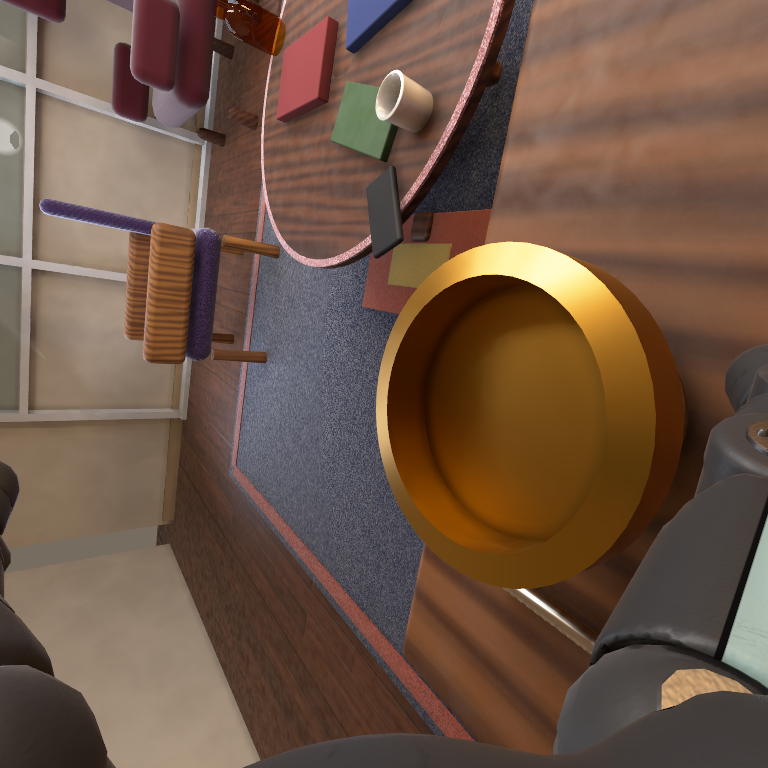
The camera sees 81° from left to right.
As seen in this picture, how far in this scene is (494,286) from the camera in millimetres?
215

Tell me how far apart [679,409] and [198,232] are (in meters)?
2.460

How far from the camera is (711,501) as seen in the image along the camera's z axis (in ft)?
0.244

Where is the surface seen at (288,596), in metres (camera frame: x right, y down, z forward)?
(-0.501, 1.114, 2.350)

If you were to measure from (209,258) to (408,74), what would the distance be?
1612 mm

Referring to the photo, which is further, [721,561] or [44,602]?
[44,602]

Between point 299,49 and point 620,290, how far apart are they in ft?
4.958

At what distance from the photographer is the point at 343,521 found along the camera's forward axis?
1.908 metres

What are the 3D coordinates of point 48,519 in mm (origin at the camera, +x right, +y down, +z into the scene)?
(-2784, 1125, 3720)

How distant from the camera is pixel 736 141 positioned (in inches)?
8.50

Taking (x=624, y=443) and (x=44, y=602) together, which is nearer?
(x=624, y=443)

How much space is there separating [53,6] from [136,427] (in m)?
2.936

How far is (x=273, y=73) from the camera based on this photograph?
153.3 cm

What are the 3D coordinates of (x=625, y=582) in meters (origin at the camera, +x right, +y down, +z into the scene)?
(0.136, 0.111, 0.252)

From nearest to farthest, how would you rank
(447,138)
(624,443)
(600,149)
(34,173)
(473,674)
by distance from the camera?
(624,443)
(600,149)
(473,674)
(447,138)
(34,173)

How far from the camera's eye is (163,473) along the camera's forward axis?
4182 millimetres

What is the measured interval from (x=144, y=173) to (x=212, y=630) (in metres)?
3.540

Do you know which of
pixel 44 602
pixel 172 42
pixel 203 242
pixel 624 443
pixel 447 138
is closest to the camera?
pixel 624 443

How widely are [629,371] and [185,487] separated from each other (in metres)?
4.386

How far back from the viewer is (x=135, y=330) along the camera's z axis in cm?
273.3

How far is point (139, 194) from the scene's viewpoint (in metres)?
3.536

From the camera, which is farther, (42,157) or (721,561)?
(42,157)

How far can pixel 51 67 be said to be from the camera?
3.062 meters
